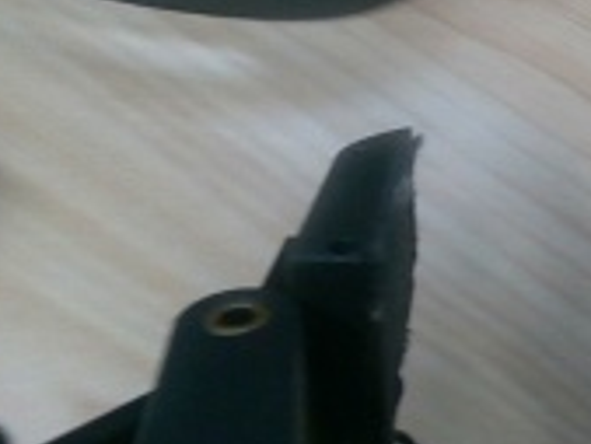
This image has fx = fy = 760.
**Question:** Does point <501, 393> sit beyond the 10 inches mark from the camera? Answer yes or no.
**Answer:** No.

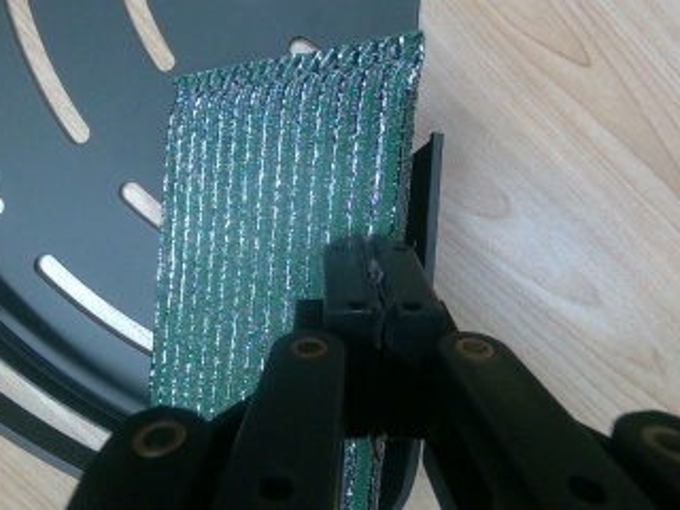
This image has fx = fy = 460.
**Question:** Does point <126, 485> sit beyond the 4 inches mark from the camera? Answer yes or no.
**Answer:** No.

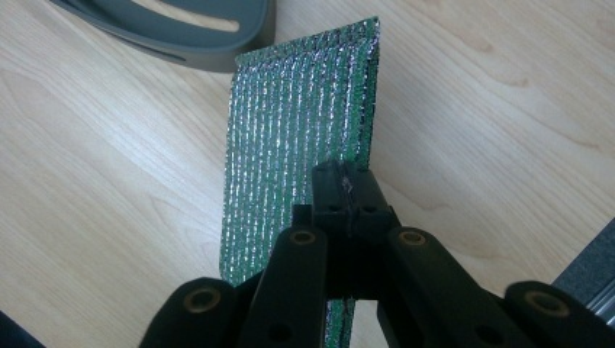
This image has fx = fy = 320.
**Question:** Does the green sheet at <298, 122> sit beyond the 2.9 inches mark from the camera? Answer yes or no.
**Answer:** Yes.

